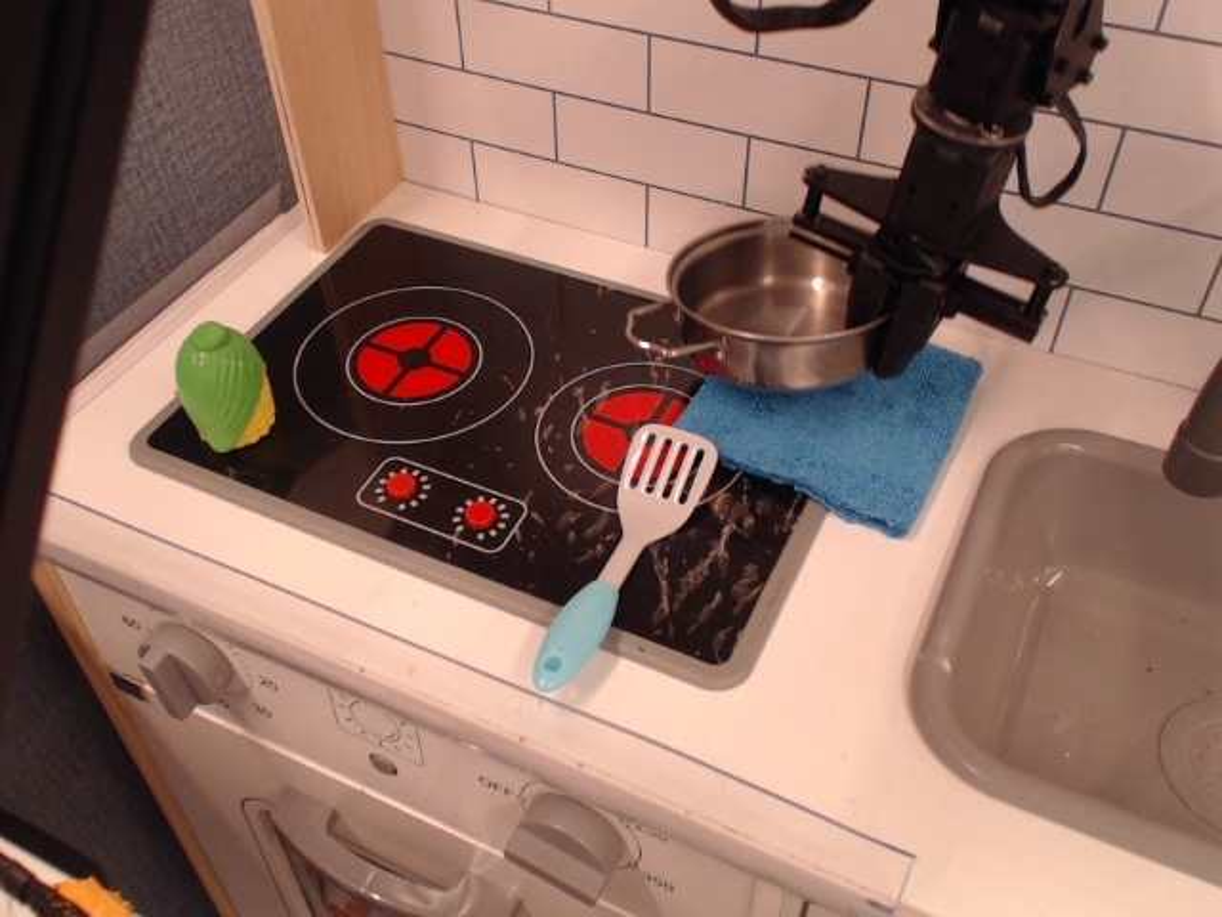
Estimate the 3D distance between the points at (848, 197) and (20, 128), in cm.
34.1
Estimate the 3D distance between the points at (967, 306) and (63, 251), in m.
0.352
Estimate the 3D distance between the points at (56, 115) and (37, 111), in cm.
0.2
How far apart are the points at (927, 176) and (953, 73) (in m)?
0.037
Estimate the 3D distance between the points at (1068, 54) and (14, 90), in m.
0.327
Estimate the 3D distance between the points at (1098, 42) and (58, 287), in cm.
34.8
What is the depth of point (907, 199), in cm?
41.2
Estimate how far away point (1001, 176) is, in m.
0.421
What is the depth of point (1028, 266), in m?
0.411
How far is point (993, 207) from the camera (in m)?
0.435
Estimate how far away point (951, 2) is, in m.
0.377
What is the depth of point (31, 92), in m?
0.130
